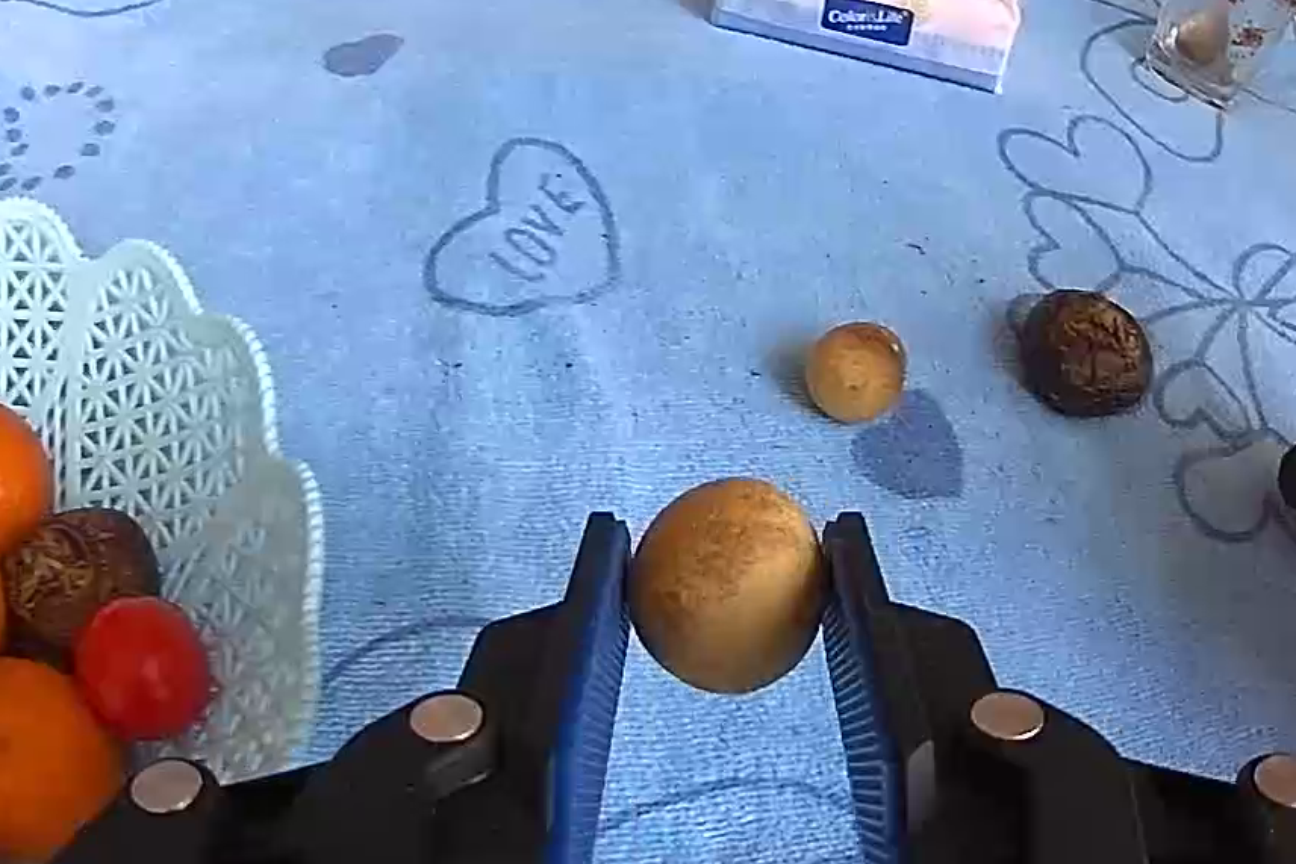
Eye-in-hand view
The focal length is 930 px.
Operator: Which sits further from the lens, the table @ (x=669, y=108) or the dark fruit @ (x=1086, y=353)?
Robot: The table is farther.
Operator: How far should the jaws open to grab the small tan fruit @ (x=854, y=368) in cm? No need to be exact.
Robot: Around 3 cm across.
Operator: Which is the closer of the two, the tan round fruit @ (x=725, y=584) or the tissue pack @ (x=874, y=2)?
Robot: The tan round fruit is closer to the camera.
